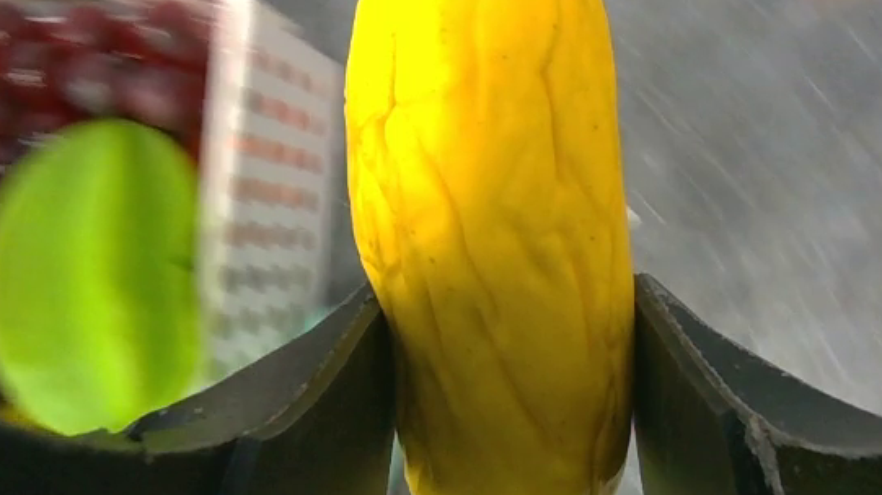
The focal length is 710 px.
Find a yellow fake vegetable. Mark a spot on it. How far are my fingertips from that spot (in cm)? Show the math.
Where the fingertips would meet: at (515, 285), depth ~ 15.0 cm
Yellow fake vegetable: at (481, 85), depth ~ 10.3 cm
Ahead = object depth - fingertip depth = 10.3 - 15.0 = -4.7 cm
Right of the fingertips ~ -0.4 cm
Down from the fingertips ~ -3.4 cm
Distance = sqrt(ahead**2 + right**2 + down**2) = sqrt((-4.7)**2 + (-0.4)**2 + (-3.4)**2) = 5.8 cm
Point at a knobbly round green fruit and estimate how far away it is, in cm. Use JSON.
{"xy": [82, 318], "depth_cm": 18.8}
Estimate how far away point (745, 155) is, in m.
0.264
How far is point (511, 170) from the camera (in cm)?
10.4
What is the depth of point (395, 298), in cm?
11.3
